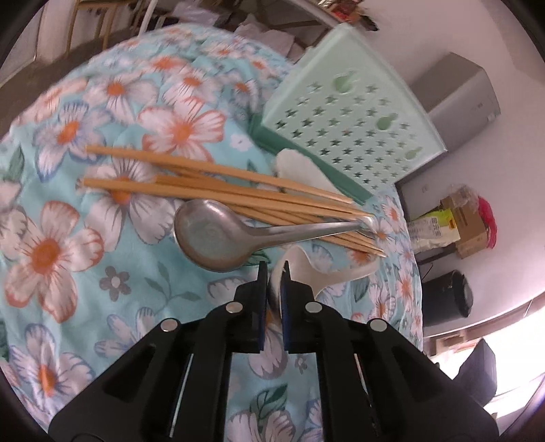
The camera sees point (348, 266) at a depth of 7.5 in.
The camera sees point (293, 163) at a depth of 7.5 in.
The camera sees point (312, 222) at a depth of 6.9 in.
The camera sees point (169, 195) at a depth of 4.5 in.
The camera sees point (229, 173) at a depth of 5.6 in.
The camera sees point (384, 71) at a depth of 4.8 in.
